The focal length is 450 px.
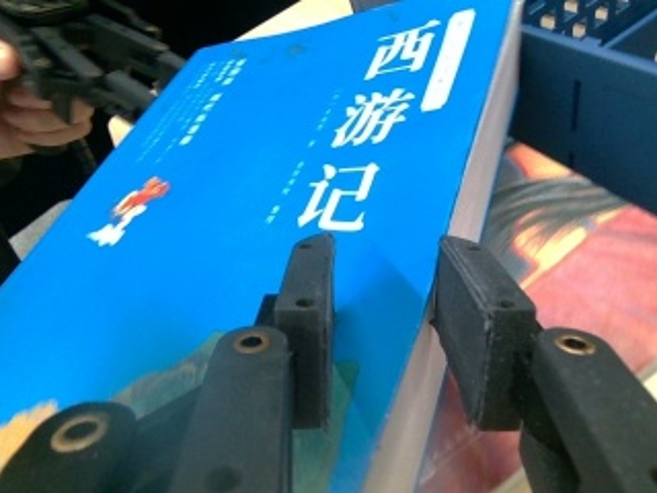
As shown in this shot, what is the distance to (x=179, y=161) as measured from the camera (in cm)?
19.3

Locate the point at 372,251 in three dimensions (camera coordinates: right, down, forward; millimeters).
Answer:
(10, 1, 104)

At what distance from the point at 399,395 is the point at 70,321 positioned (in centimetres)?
12.0

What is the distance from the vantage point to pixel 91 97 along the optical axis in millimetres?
241

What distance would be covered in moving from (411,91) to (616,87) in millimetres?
68

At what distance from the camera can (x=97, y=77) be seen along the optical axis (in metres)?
0.237

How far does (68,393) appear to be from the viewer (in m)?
0.120

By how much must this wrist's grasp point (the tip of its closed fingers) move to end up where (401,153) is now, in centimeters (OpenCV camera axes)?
(0.8, -3.5, 1.6)

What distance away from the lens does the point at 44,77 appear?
0.757ft

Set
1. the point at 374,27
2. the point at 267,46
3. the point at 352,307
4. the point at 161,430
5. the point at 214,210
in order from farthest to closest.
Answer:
the point at 267,46, the point at 374,27, the point at 214,210, the point at 352,307, the point at 161,430

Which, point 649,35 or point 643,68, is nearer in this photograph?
point 643,68

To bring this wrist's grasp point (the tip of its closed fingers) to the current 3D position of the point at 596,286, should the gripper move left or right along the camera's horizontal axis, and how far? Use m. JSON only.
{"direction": "right", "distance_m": 0.061}

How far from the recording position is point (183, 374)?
0.106 meters

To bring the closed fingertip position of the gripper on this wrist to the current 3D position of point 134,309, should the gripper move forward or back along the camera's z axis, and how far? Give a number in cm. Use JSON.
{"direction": "forward", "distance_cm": 2.6}

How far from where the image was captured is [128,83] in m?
0.238

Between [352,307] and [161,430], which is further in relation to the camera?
[352,307]

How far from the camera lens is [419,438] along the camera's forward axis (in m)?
0.096

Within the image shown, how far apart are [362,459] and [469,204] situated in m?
0.070

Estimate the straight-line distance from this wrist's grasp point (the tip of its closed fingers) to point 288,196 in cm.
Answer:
4.6

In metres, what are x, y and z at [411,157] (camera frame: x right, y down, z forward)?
(0.023, -0.025, 0.124)

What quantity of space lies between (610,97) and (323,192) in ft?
0.345

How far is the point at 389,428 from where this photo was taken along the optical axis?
0.263ft

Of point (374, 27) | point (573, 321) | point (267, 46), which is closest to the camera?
point (573, 321)

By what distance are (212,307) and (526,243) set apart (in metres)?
0.095

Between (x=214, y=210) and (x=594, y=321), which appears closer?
(x=594, y=321)

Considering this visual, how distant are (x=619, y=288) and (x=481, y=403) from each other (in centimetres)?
7.1

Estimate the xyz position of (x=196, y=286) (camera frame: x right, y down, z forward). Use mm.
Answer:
(-38, 12, 131)
